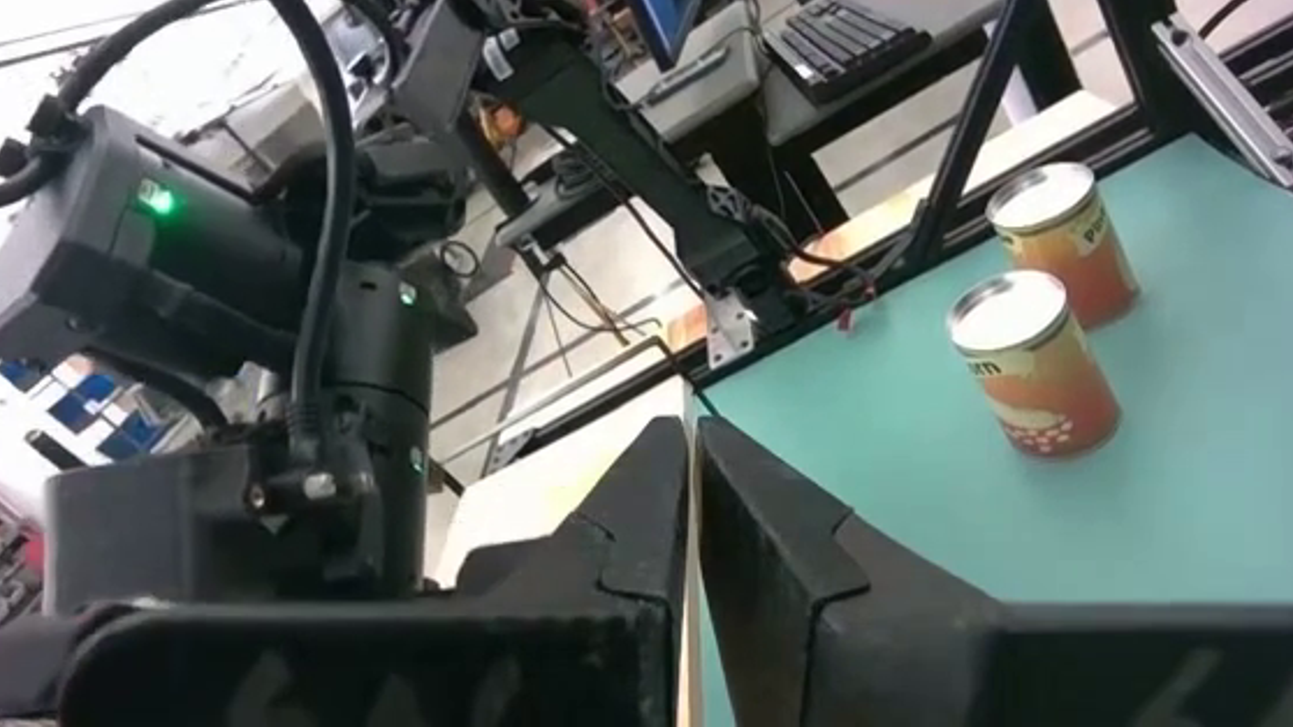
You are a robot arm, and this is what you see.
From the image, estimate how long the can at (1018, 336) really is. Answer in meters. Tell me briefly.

Approximately 0.117 meters.

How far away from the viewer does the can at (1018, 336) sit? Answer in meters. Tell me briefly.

It's 0.419 meters away.

